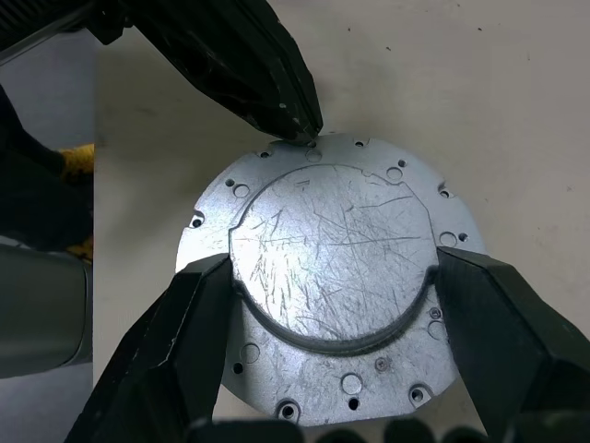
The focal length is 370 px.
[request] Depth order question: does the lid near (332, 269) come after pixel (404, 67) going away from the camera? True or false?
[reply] False
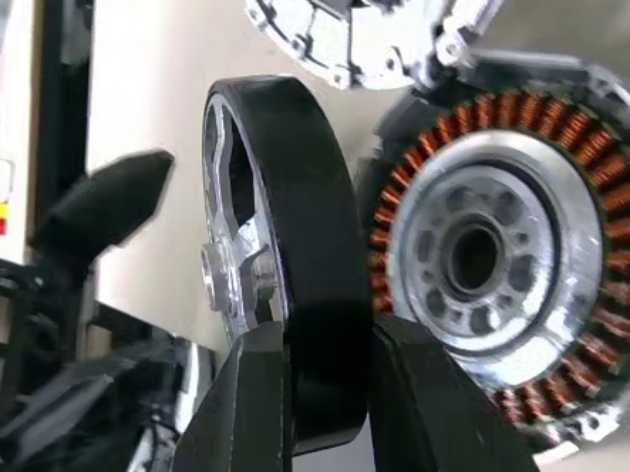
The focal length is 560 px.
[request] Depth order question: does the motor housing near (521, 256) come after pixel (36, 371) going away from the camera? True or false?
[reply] False
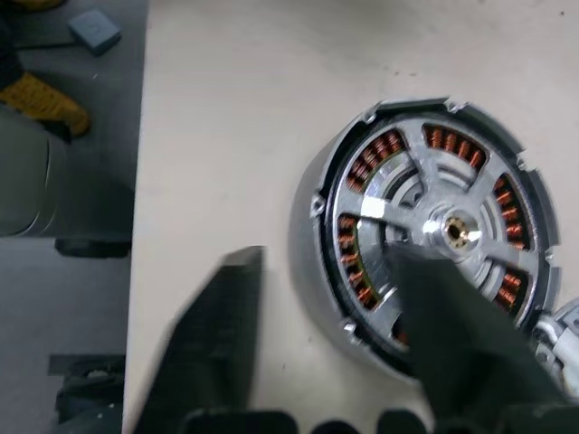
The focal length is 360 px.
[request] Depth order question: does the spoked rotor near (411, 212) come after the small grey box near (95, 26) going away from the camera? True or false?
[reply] False
